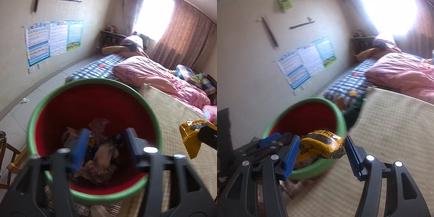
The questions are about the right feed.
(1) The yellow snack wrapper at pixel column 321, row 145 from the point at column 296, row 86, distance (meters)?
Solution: Roughly 1.583 m.
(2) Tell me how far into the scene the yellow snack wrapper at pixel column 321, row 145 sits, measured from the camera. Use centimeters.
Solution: Roughly 9.9 cm.
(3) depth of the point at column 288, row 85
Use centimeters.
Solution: Roughly 145.9 cm.
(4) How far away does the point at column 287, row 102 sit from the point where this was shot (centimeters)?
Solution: Roughly 152.9 cm.
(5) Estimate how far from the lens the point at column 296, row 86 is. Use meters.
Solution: Roughly 1.568 m.
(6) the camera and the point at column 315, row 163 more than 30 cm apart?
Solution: No.
